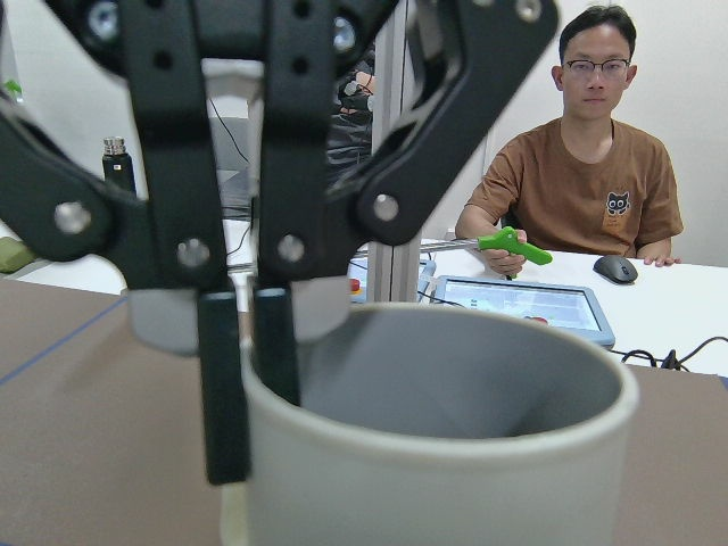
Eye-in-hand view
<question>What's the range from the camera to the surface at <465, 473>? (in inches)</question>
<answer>Roughly 3.3 inches.</answer>
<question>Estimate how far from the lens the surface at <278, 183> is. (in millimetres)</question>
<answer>Depth: 104 millimetres.</answer>
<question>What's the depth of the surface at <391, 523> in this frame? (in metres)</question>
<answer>It's 0.090 metres away.</answer>
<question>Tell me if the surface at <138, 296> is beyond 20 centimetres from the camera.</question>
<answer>Nope</answer>
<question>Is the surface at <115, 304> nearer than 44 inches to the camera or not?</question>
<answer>Yep</answer>
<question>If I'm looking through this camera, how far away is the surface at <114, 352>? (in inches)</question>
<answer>I'd say 25.2 inches.</answer>
